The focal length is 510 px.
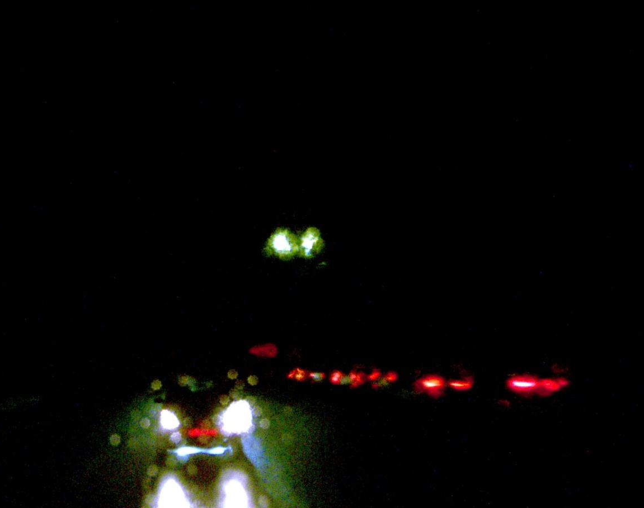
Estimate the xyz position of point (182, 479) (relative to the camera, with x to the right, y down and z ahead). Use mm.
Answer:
(-2246, 3714, 7840)

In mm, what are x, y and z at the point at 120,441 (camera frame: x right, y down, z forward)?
(-4565, 4241, 10733)

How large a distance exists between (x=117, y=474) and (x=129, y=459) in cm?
139

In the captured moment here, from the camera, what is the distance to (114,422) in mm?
14747

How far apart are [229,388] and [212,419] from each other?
2.00 m

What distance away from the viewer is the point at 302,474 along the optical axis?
24.3ft

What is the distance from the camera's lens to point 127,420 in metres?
15.4

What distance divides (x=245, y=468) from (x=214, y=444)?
2.65 ft

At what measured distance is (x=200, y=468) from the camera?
326 inches

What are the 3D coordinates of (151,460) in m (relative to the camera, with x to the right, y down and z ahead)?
(-2.95, 3.63, 8.34)

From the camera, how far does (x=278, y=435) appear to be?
11771 millimetres

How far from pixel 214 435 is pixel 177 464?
2.62 ft

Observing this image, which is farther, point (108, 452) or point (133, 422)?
point (133, 422)

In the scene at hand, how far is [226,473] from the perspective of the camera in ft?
26.0

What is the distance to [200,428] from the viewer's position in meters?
8.58

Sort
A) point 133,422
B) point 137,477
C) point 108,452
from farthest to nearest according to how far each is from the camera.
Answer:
point 133,422 → point 108,452 → point 137,477

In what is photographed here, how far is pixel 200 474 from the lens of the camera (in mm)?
8198

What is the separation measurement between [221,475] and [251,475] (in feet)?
1.57

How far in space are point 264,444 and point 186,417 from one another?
8.87 ft

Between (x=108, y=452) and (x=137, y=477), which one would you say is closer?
(x=137, y=477)

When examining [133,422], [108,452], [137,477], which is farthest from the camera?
[133,422]

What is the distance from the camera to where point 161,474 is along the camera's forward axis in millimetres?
7169

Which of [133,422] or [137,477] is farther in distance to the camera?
[133,422]
